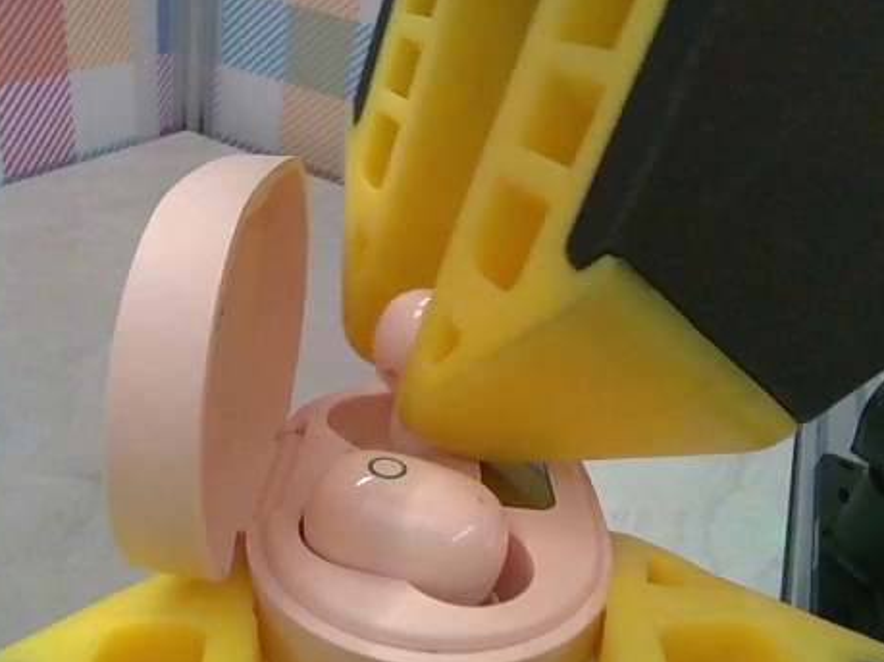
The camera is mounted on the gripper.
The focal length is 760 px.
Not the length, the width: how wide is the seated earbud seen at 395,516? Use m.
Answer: around 0.012 meters
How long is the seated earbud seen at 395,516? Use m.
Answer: around 0.020 meters
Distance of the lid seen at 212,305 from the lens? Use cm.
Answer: around 5.8 centimeters
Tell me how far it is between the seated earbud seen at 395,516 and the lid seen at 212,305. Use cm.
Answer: around 2.8 centimeters
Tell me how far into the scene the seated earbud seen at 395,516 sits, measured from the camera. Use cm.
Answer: around 7.2 centimeters
